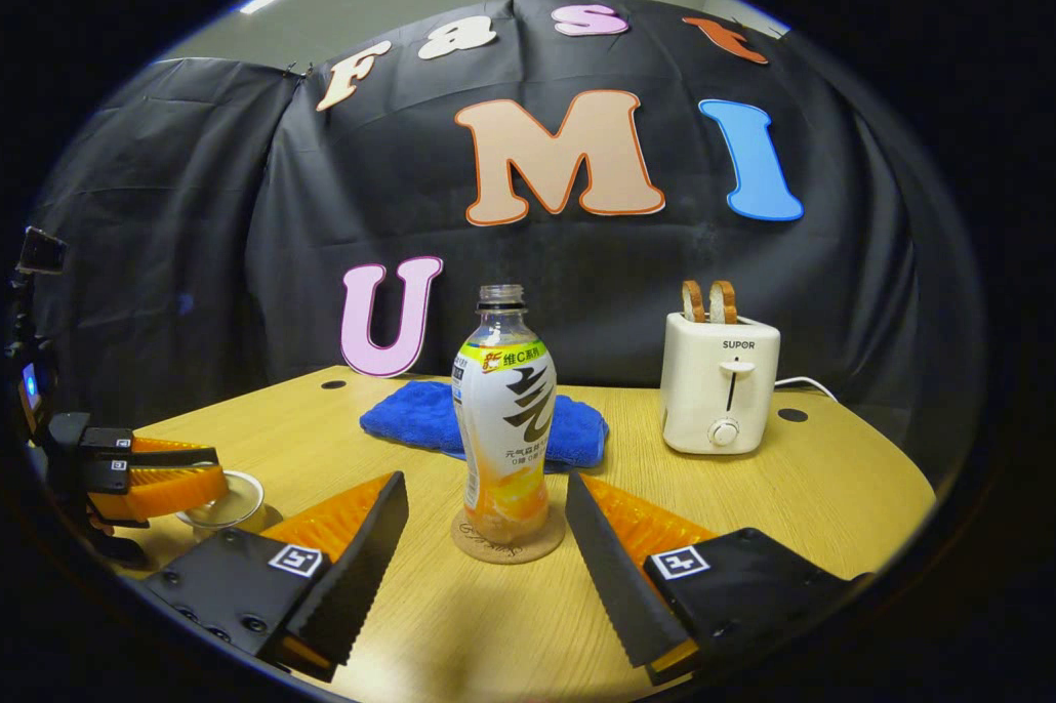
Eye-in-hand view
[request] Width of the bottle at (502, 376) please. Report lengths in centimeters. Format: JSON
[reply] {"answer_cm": 5.4}
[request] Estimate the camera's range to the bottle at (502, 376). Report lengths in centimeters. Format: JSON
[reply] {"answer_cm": 16.5}
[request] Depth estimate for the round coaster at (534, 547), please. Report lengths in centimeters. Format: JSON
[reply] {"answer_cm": 20.1}
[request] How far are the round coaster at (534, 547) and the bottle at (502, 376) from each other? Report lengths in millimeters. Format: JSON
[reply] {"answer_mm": 161}
